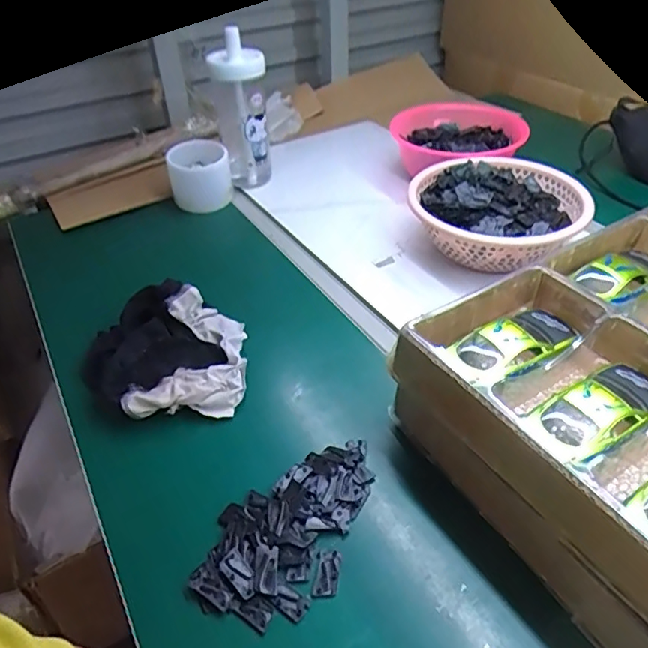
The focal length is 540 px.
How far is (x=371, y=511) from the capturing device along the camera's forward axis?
429 mm

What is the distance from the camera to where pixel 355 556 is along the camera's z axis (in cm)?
40.2

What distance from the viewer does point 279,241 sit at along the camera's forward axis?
28.54 inches

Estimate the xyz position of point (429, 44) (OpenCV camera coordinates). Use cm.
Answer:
(22.4, -59.3, 115.5)

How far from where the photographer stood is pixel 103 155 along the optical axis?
844mm

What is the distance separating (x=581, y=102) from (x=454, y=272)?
56.1 cm

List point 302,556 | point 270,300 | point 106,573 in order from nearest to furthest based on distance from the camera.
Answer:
point 302,556 < point 270,300 < point 106,573

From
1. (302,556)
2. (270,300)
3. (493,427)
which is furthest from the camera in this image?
(270,300)

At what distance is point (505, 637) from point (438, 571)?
5.8 cm

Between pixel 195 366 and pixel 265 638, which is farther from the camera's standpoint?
pixel 195 366

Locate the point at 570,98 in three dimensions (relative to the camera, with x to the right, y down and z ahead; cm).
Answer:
(45.4, -41.5, 100.2)

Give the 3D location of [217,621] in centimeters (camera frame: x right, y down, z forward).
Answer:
(-7.4, 20.6, 37.7)

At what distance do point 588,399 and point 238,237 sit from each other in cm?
49.3

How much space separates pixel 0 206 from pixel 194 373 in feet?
1.74

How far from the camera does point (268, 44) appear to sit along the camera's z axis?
93.0cm

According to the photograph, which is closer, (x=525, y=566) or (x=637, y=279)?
(x=525, y=566)

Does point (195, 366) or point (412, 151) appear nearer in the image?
point (195, 366)

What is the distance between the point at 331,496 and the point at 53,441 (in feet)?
2.16

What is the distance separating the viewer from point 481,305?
458 millimetres

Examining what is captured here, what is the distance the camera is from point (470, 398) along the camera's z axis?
1.235 ft

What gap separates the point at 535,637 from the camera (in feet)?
1.17

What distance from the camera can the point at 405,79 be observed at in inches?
40.47

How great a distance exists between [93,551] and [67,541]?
0.04 metres
